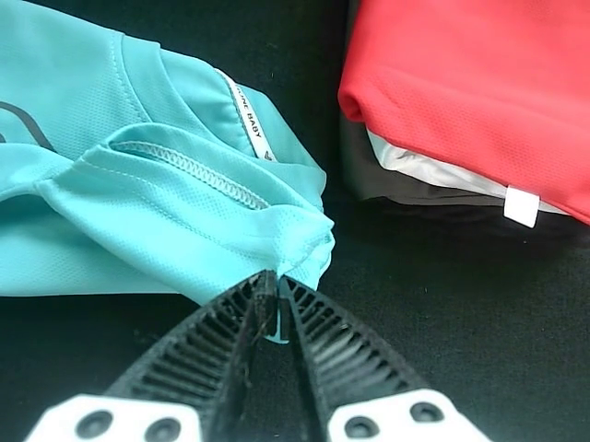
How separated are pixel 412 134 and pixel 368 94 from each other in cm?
2.5

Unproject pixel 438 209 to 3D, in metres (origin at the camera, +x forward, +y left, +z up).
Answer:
(0.245, -0.078, 0.007)

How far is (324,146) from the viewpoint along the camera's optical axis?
237mm

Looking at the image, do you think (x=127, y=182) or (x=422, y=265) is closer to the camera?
(x=127, y=182)

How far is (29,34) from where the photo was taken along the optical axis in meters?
0.195

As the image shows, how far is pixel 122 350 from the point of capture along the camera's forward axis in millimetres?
207

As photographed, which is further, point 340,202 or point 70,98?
point 340,202

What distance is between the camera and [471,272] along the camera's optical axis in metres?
0.243

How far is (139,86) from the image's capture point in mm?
199

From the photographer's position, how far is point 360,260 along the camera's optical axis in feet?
0.766

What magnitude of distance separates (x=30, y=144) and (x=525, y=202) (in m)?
0.223

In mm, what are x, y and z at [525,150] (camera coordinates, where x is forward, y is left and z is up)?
(180, -95, 31)

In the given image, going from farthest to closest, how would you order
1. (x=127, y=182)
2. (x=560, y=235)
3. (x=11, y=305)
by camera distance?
1. (x=560, y=235)
2. (x=11, y=305)
3. (x=127, y=182)

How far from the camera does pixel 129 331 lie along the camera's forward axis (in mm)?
209

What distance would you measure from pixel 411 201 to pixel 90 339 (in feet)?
0.575

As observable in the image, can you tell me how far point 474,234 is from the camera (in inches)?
9.71

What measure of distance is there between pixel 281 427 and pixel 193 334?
0.139m

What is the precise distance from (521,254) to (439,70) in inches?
5.13

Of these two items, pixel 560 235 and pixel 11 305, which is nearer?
pixel 11 305

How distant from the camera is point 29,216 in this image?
17.9 centimetres

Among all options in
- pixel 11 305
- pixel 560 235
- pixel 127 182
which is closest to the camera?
pixel 127 182

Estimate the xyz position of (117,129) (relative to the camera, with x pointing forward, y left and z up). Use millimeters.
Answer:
(192, 86, 42)

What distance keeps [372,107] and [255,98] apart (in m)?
0.076
